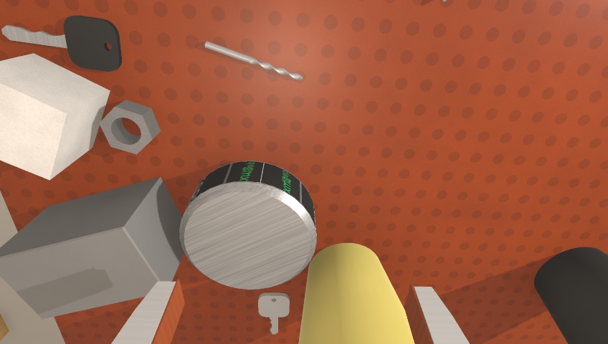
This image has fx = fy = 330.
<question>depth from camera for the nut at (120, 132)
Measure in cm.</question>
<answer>Depth: 19.8 centimetres.</answer>
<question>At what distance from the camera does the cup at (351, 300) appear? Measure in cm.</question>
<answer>I'd estimate 19.4 centimetres.</answer>
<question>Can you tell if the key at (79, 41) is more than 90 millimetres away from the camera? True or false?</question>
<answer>True.</answer>
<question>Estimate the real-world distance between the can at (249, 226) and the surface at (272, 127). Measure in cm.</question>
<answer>approx 6.2 centimetres</answer>
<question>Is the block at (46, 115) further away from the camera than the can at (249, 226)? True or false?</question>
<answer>False.</answer>
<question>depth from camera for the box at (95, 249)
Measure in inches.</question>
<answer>It's roughly 7.0 inches from the lens.</answer>
